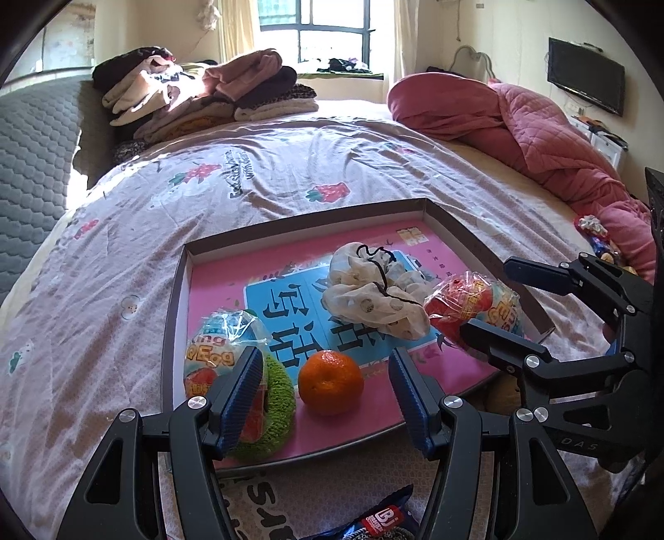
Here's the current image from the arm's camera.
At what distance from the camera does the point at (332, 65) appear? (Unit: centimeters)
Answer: Approximately 208.1 centimeters.
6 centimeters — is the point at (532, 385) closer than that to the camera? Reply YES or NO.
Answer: NO.
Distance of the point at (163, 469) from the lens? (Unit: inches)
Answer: Approximately 4.6 inches.
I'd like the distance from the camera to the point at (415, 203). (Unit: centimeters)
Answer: Approximately 30.2 centimeters.
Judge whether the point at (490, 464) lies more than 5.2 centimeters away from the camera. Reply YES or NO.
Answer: YES.
